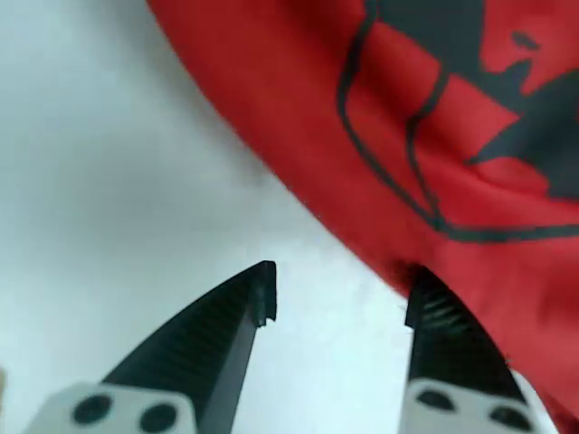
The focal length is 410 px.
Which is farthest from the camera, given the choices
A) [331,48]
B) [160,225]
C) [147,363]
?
[160,225]

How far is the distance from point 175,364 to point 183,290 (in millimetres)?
69

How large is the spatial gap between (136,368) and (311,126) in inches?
3.47

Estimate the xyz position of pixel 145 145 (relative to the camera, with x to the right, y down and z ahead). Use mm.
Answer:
(-51, -24, 137)

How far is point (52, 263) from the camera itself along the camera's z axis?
0.15 metres

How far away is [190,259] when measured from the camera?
0.15 metres

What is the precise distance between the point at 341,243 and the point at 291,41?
0.07 meters

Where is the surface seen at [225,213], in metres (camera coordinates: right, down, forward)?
(-0.026, -0.001, 0.145)

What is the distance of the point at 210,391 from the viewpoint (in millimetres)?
80

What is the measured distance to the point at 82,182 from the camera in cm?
14.1

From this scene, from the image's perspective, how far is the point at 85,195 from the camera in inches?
5.59

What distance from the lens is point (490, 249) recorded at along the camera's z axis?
15.5 cm

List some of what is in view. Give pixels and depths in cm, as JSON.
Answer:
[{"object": "red cloth", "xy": [407, 136], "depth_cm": 14.0}]

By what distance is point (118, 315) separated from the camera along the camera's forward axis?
0.514ft

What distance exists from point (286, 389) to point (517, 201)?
0.12 m

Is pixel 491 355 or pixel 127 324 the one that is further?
pixel 127 324

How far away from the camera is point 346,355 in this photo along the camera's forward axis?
0.17 meters

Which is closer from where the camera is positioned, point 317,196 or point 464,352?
point 464,352
